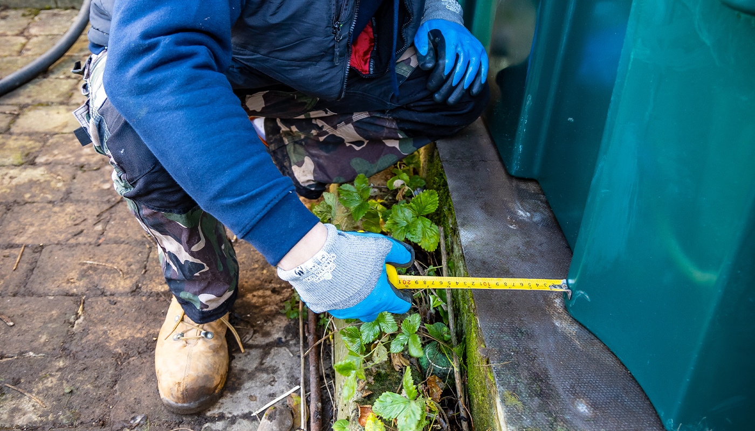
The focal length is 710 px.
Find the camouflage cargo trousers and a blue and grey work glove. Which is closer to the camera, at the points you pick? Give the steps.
Camouflage cargo trousers: pixel (292, 150), depth ≈ 127.9 cm
Blue and grey work glove: pixel (352, 276), depth ≈ 86.3 cm
Comparison: 86.3 < 127.9
Closer: blue and grey work glove
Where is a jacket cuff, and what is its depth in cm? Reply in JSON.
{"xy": [281, 228], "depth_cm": 81.1}
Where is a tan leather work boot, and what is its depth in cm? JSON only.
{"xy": [191, 361], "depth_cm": 108.0}
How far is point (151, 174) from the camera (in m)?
0.941
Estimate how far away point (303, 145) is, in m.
1.277
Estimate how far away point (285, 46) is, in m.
0.987
